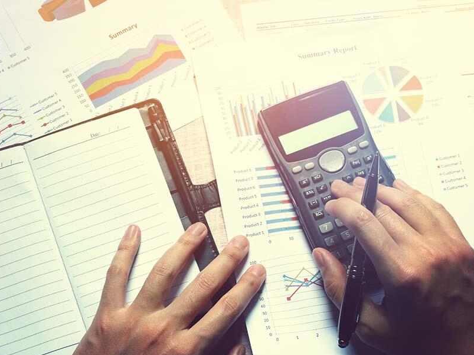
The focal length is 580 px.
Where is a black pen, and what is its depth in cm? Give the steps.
Position in the image: (357, 268)
Opposite edges: (343, 347), (376, 153)
Size in the image = √((376 - 343)² + (347 - 153)²) = 197 px
Actual size ≈ 13.5 cm
Depth = focal length · actual size / size in the image = 580 · 13.5 / 197 = 39.7 cm
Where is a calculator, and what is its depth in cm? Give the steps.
Position in the image: (320, 157)
Opposite edges: (313, 91), (337, 257)
Size in the image = √((337 - 313)² + (257 - 91)²) = 168 px
Actual size ≈ 12.5 cm
Depth = focal length · actual size / size in the image = 580 · 12.5 / 168 = 43.2 cm
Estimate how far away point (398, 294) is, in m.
0.388
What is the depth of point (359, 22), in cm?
47.5
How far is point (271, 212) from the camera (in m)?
0.444
